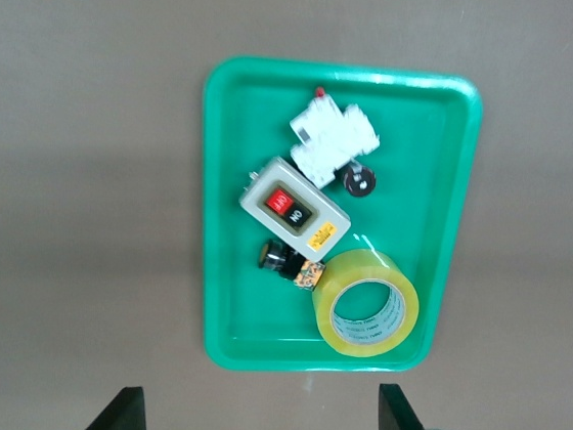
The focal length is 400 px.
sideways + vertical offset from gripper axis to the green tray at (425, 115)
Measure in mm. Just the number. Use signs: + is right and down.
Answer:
(147, -170)
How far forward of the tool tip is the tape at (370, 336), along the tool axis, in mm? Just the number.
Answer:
278
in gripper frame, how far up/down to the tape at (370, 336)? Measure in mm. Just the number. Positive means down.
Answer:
68
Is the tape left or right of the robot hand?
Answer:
right
